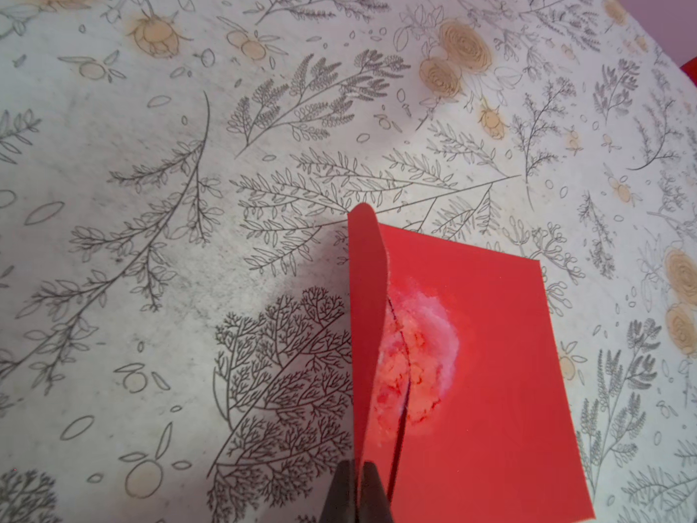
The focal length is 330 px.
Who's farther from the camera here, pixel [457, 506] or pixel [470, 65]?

Pixel [470, 65].

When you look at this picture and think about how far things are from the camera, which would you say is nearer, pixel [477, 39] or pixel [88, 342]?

Pixel [88, 342].

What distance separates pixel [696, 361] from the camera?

Approx. 0.181 metres.

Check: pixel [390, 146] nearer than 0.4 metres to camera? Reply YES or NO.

YES.

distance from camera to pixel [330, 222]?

Approx. 0.141 metres.

